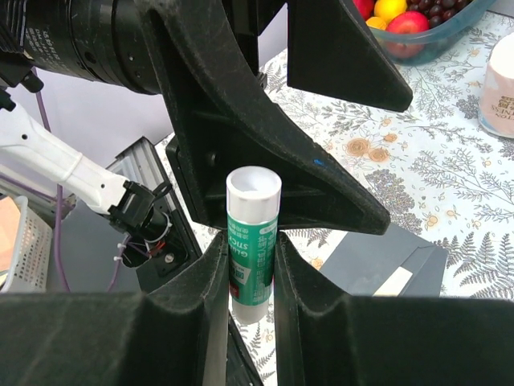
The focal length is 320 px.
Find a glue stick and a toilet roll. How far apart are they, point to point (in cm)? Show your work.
Glue stick: pixel (254, 186), depth ≈ 10.9 cm
Toilet roll: pixel (496, 102), depth ≈ 42.5 cm
Gap across the image ≈ 35.0 cm
Depth gap = 42.5 - 10.9 = 31.6 cm
Distance = √(gap across the image² + depth gap²) = √(35.0² + 31.6²) = 47.2 cm
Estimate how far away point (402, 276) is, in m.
0.419
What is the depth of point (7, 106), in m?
0.388
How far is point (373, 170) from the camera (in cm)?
52.0
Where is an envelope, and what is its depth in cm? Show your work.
Location: (365, 260)
Opposite edges: (328, 259), (445, 261)
Size in pixels = √((445 - 328)² + (261 - 259)²) = 117 px
Actual size ≈ 15.4 cm
Depth = focal length · actual size / size in pixels = 320 · 15.4 / 117 = 42.1 cm
